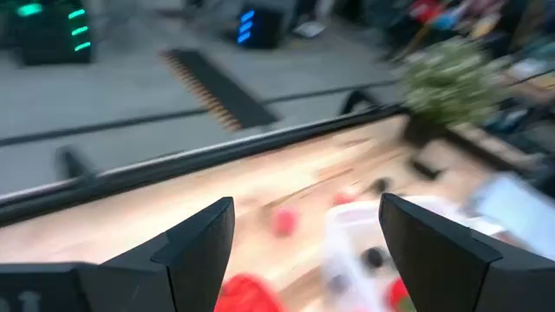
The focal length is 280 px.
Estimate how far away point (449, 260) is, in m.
0.07
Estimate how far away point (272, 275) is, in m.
0.30
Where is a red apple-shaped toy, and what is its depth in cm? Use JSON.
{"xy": [286, 216], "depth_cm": 33.7}
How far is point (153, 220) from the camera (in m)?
0.31
